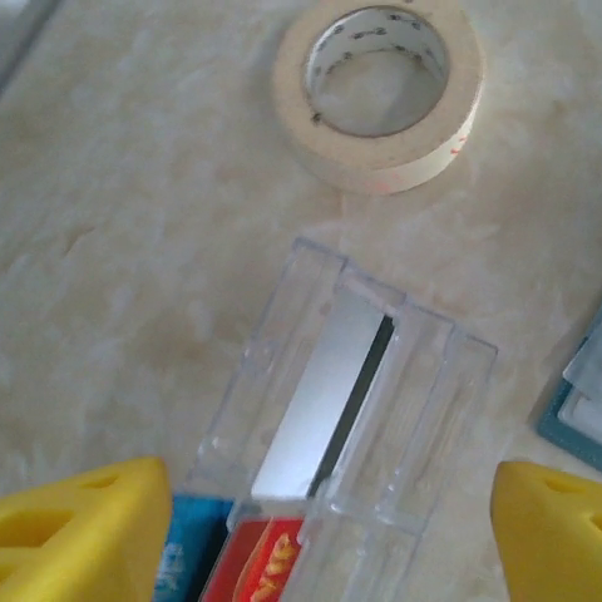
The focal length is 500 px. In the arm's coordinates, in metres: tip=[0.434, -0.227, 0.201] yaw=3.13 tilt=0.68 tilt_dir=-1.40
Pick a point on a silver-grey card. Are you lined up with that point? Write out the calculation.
Silver-grey card: pixel (324, 401)
Going straight down, the gripper lands at: (376, 437)
Offset right in the picture ≈ -0.016 m
Offset up in the picture ≈ 0.017 m
Picture right, in the arm's axes = (cos(yaw), sin(yaw)) = (cos(3.13), sin(3.13)) = (-1.000, 0.012)
Picture up, in the arm's axes = (-sin(yaw), cos(yaw)) = (-0.012, -1.000)
Move = offset right * picture right + offset up * picture up = -0.016 * (-1.000, 0.012) + 0.017 * (-0.012, -1.000) = (0.016, -0.017) m
New position = tip + move = (0.434, -0.227) + (0.016, -0.017) = (0.450, -0.244) m
Distance to move = sqrt(0.016^2 + (-0.017)^2) = 0.023 m
Lined up (within 0.02 m)? 0.023 >= 0.02, so no
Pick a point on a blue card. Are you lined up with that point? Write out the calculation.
Blue card: pixel (186, 552)
Going straight down, the gripper lands at: (376, 437)
Offset right in the picture ≈ -0.069 m
Offset up in the picture ≈ -0.040 m
Picture right, in the arm's axes = (cos(yaw), sin(yaw)) = (cos(3.13), sin(3.13)) = (-1.000, 0.012)
Picture up, in the arm's axes = (-sin(yaw), cos(yaw)) = (-0.012, -1.000)
Move = offset right * picture right + offset up * picture up = -0.069 * (-1.000, 0.012) + (-0.040) * (-0.012, -1.000) = (0.069, 0.039) m
New position = tip + move = (0.434, -0.227) + (0.069, 0.039) = (0.503, -0.188) m
Distance to move = sqrt(0.069^2 + 0.039^2) = 0.079 m
Lined up (within 0.02 m)? 0.079 >= 0.02, so no
